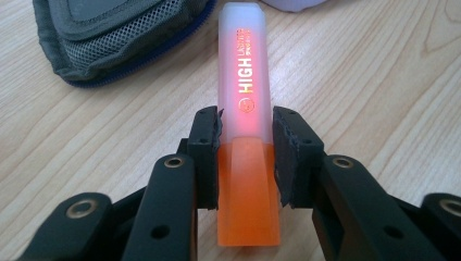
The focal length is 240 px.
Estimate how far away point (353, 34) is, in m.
0.133
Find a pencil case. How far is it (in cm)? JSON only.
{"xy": [104, 36], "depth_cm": 11.7}
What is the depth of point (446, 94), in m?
0.118
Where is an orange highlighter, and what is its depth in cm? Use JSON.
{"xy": [248, 226], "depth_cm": 8.0}
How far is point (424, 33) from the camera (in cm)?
13.2
